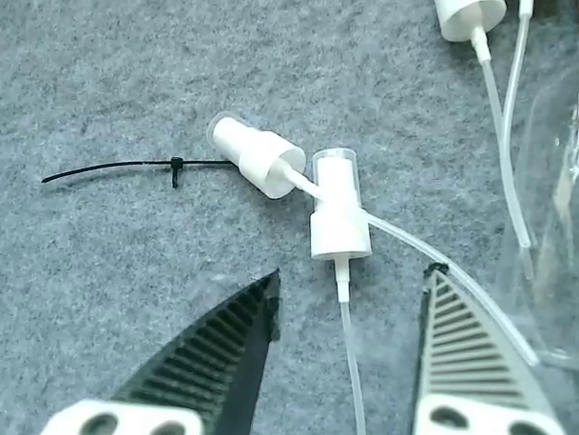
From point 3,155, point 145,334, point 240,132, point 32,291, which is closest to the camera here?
point 240,132

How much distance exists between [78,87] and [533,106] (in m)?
0.220

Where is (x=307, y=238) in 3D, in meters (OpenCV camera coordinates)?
(0.008, 0.009, 0.182)

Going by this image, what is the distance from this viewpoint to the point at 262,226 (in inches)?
7.45

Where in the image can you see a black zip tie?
[177, 164]

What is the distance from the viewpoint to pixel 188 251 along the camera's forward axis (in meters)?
0.199

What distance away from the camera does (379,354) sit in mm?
167

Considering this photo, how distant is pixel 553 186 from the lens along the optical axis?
0.516 ft

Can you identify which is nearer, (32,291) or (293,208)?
(293,208)

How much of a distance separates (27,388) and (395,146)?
213 mm

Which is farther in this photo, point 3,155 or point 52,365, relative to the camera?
point 3,155

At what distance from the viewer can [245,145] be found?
0.569ft

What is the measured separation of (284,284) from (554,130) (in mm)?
119

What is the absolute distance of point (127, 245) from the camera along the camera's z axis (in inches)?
8.24

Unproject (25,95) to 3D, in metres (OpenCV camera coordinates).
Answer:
(-0.150, -0.069, 0.246)

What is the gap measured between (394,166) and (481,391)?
0.351ft

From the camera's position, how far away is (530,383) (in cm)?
8.5

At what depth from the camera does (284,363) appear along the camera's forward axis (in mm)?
177
